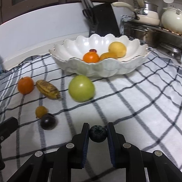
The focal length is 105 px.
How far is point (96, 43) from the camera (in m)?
0.38
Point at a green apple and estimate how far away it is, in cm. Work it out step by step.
Pixel: (81, 88)
Edge pixels: (75, 76), (87, 101)
Size in the image = √((87 − 75)² + (101 − 76)²) = 28 px
Actual size ≈ 4.9 cm
Distance from the camera = focal length × actual size ÷ size in the image = 105 × 4.9 ÷ 28 = 18.4 cm
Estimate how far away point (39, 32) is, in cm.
39.7
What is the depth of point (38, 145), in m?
0.13
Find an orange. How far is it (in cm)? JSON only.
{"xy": [25, 85], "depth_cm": 20.8}
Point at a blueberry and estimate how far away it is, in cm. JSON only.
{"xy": [97, 132], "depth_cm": 10.3}
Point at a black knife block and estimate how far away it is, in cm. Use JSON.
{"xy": [103, 21], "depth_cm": 40.1}
